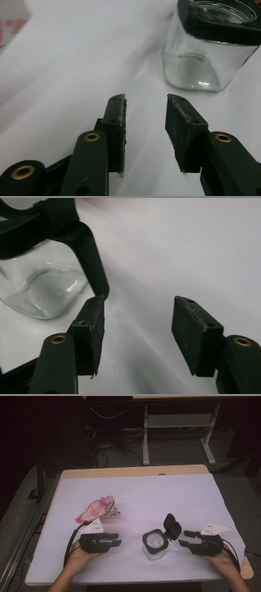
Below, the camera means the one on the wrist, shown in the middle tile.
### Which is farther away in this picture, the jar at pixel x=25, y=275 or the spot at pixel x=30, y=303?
jar at pixel x=25, y=275

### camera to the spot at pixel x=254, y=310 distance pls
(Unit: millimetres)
141

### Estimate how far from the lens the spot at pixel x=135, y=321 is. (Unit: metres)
0.142

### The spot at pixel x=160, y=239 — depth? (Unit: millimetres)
216

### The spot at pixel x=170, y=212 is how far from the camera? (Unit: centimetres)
25.8

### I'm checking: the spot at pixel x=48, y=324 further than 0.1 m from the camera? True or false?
True.

